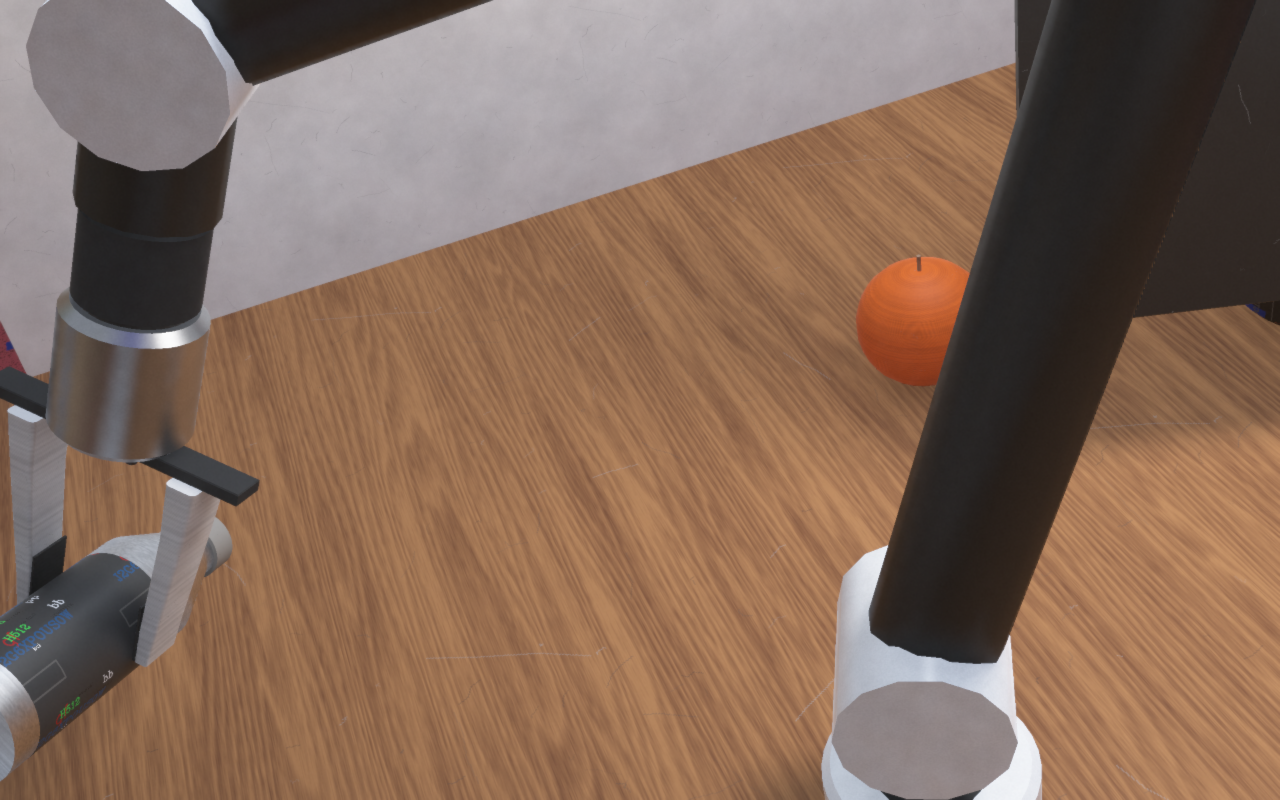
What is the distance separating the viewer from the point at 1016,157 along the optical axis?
18.97 inches

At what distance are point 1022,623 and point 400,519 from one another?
36.7 centimetres

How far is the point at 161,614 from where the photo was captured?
662 millimetres

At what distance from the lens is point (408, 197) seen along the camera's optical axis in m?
1.398

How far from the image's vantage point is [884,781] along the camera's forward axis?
0.627 m

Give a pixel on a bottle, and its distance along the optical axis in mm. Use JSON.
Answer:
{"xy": [79, 638], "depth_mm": 650}

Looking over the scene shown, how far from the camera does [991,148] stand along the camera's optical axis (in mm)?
1155

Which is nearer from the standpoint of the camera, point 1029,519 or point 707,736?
point 1029,519

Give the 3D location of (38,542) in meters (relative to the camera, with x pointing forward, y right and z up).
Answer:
(0.678, -0.264, -0.062)

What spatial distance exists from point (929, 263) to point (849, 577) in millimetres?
310

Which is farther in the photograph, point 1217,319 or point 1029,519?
point 1217,319

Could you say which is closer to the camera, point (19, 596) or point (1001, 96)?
point (19, 596)

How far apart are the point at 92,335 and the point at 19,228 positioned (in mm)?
774

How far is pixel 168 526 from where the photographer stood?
2.095 ft

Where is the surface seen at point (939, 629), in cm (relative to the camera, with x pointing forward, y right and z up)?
(58.8, 11.4, -8.7)

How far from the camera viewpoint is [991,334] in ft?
1.674

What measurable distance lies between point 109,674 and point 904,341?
473mm

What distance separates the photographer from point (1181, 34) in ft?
1.415
